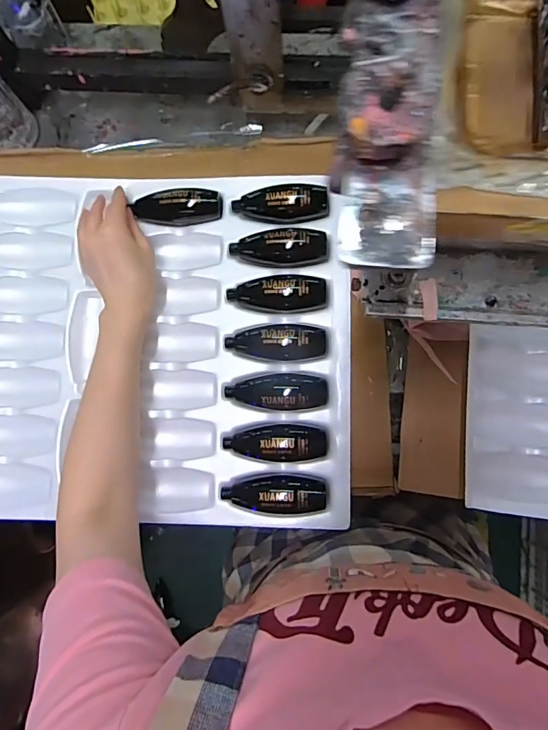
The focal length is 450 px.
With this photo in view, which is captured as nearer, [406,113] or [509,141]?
[406,113]

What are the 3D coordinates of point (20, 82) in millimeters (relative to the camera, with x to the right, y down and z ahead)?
(-300, -334, 529)

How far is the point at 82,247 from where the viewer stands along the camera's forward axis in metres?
0.466

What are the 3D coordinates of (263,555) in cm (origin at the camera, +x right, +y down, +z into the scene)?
(-1.3, 24.7, 58.1)

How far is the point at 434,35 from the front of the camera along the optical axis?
0.178m

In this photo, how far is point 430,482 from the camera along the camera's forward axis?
448 millimetres

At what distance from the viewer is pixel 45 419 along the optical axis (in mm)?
471

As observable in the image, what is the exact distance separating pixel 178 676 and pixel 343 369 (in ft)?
0.977

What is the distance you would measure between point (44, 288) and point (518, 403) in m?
0.512

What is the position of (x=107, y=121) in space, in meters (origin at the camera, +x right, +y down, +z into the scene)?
(-0.205, -0.300, 0.552)

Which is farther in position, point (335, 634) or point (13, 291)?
point (13, 291)

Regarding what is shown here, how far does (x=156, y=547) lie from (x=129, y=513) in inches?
38.99

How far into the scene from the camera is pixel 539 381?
1.466 ft

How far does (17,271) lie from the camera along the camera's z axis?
0.497m

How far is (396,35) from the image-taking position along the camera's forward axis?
17.8cm

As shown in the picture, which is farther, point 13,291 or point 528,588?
point 528,588

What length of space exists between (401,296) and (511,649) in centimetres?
21.2

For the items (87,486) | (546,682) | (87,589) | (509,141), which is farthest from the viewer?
(87,486)

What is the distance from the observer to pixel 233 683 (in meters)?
0.236

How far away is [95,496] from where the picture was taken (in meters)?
0.378

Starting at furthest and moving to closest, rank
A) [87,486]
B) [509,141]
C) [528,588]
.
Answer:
[528,588], [87,486], [509,141]

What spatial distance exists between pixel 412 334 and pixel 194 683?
1.198 ft

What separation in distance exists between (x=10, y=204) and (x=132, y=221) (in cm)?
15.8
